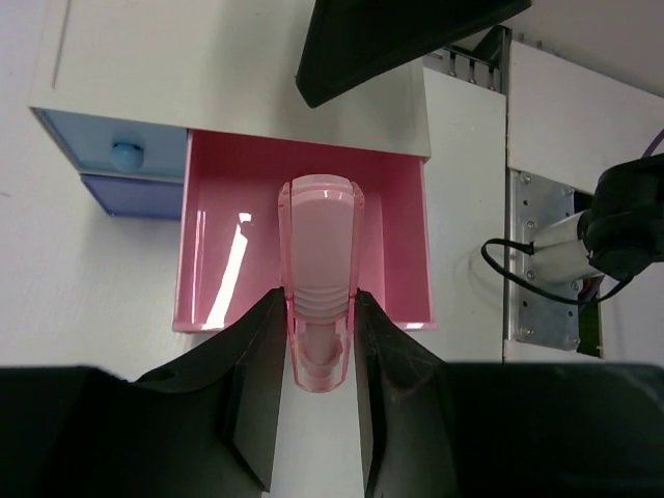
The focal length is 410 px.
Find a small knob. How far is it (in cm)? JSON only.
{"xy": [126, 155], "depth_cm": 24.9}
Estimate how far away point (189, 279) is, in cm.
25.9
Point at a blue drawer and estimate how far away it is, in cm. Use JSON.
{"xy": [105, 145], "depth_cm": 24.6}
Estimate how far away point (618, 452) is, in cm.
2.9
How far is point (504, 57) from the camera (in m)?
0.543
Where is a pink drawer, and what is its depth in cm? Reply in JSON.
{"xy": [236, 175], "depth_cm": 29.8}
